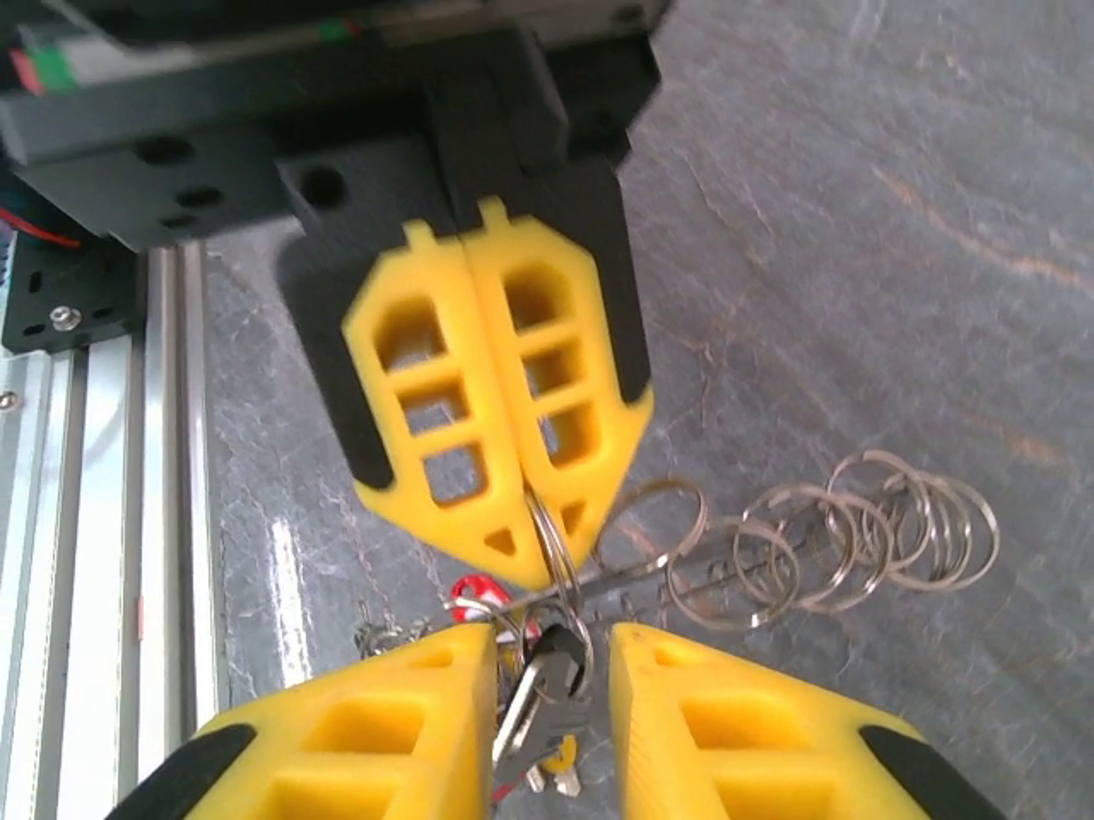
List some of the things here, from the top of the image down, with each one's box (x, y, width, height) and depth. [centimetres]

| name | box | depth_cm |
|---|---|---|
| yellow plastic piece | [342, 200, 311, 388] | 10.3 |
| yellow plastic piece | [538, 735, 40, 39] | 23.9 |

